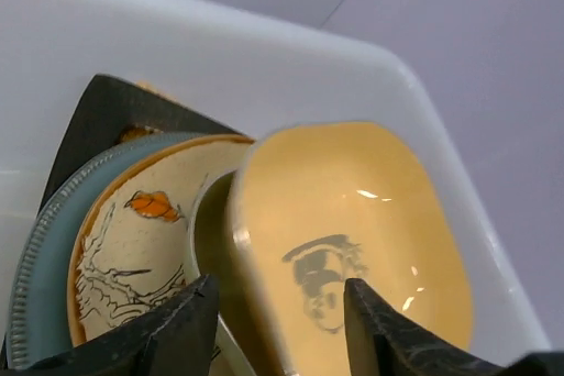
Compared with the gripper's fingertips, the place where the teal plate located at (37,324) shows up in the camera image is lower.
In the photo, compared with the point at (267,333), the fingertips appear higher.
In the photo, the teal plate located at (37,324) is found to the left of the gripper.
